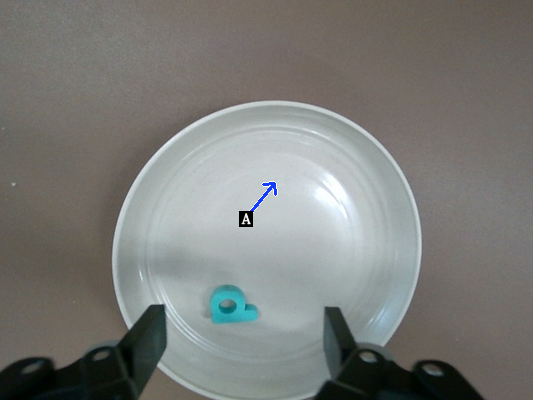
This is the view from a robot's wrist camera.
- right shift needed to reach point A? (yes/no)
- yes
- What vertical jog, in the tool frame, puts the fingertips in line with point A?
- 6.5 cm up
